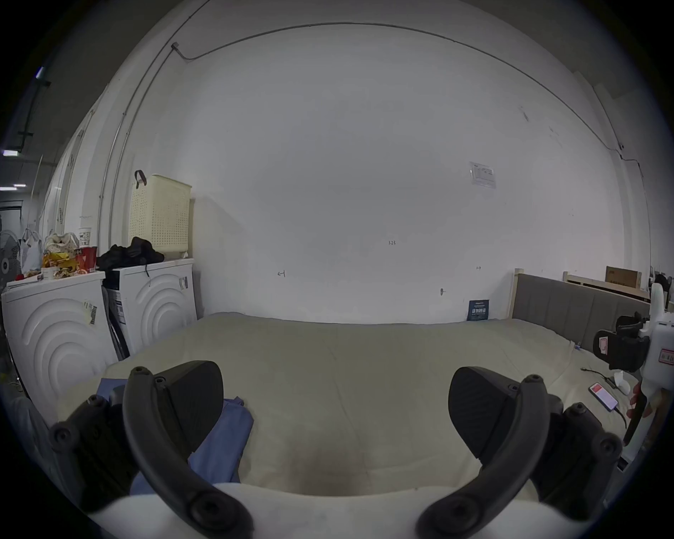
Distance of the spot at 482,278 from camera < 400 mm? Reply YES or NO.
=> NO
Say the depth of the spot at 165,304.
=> 824 mm
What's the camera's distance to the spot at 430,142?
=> 1044 mm
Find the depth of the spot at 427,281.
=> 1129 mm
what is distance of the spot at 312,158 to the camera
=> 1097 mm
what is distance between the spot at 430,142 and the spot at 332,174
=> 678 mm
